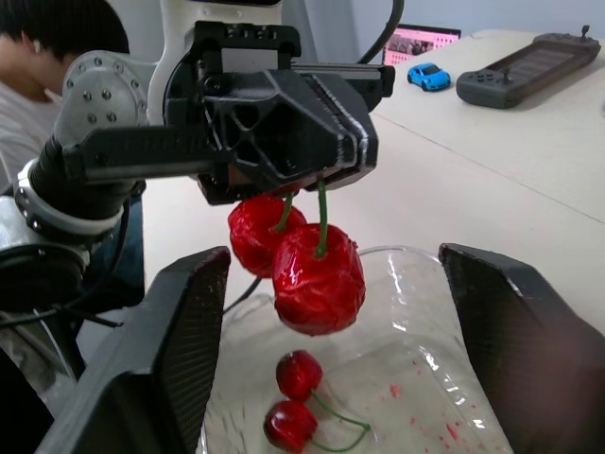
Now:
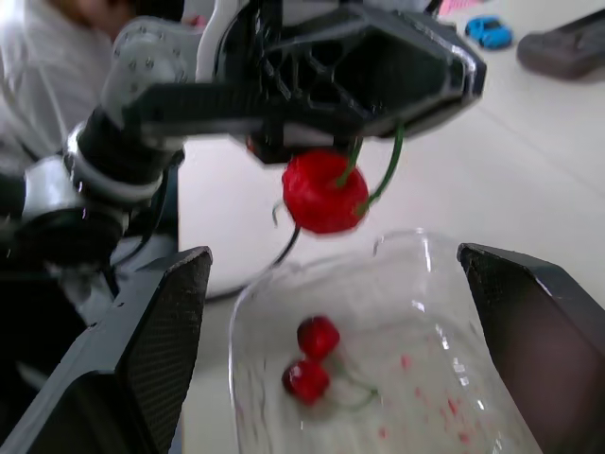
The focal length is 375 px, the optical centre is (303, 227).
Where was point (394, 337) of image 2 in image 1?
[380, 364]
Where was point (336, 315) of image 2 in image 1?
[315, 349]
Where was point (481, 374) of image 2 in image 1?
[475, 390]
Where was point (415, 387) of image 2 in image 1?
[409, 415]
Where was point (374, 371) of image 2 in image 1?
[363, 404]
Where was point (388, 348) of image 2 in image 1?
[375, 377]
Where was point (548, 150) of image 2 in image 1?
[500, 169]
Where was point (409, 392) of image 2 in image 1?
[404, 421]
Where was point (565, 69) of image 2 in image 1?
[501, 100]
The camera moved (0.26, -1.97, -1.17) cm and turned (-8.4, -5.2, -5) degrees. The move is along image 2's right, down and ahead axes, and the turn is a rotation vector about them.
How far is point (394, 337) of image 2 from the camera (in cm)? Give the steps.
Same point in image 1: (380, 364)
Lens distortion: small
With the camera's turn undone = (380, 364) rotated by (8.4, 5.2, 5) degrees = (402, 314)
Shift in y = 314 - 337 = -23 px
Pixels from centre = 314 - 227 = 87 px
Depth = (focal length * move down - pixels from centre * move ahead) / shift = (375 * (-1.97) - 87 * (-1.17)) / (-23) = (-738.75 - (-101.79)) / (-23) = -636.96 / (-23) = 27.7 cm
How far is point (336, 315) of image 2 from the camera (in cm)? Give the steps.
Same point in image 1: (315, 349)
Lens distortion: small
With the camera's turn undone = (315, 349) rotated by (8.4, 5.2, 5) degrees = (340, 293)
Shift in y = 293 - 315 = -22 px
Pixels from centre = 293 - 227 = 66 px
Depth = (focal length * move down - pixels from centre * move ahead) / shift = (375 * (-1.97) - 66 * (-1.17)) / (-22) = (-738.75 - (-77.22)) / (-22) = -661.53 / (-22) = 30.1 cm
